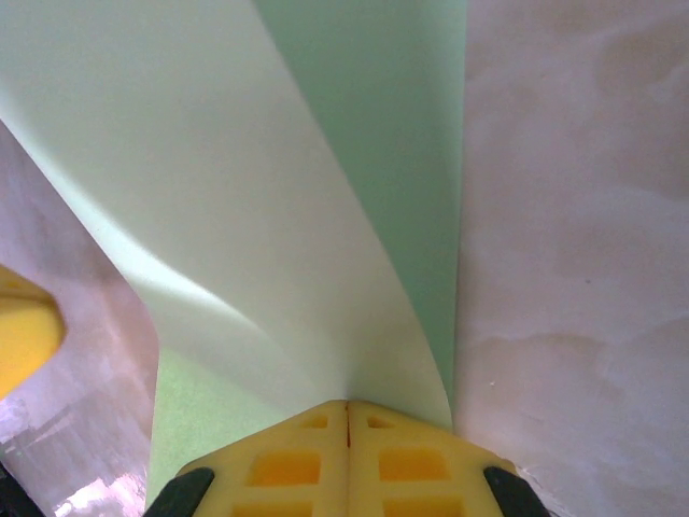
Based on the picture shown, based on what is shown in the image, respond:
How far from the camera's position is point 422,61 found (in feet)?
0.208

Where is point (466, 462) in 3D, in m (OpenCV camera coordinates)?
(0.019, 0.031, 0.065)

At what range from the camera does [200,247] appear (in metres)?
0.109

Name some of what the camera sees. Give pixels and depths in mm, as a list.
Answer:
- paper (215,162): 97 mm

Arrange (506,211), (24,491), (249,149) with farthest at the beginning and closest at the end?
(24,491)
(249,149)
(506,211)

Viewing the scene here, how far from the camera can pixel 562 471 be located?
6.8 centimetres

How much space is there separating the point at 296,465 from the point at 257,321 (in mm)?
40

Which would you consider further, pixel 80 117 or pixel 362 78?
pixel 80 117

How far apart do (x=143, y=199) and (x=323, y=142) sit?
0.068 metres

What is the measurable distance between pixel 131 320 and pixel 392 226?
11.2 centimetres

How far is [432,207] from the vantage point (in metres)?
0.069

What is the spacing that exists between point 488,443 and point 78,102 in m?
0.143

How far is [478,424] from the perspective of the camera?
75mm

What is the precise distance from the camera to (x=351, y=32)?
0.224ft

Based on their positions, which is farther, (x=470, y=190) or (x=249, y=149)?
(x=249, y=149)

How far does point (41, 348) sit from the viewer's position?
118 mm

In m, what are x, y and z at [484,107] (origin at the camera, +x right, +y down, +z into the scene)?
(0.020, -0.022, 0.061)

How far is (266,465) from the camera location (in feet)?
0.228
